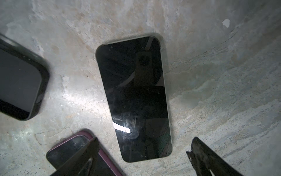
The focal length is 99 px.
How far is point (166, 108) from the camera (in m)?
0.122
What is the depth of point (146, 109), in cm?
12.3
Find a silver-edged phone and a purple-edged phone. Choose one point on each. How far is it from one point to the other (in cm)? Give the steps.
Silver-edged phone: pixel (133, 94), depth ≈ 11.8 cm
Purple-edged phone: pixel (68, 150), depth ≈ 13.6 cm
Gap across the image ≈ 11.8 cm
Depth gap = 13.6 − 11.8 = 1.8 cm
Total distance = √(gap across the image² + depth gap²) = √(11.8² + 1.8²) = 11.9 cm
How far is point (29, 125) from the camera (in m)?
0.134
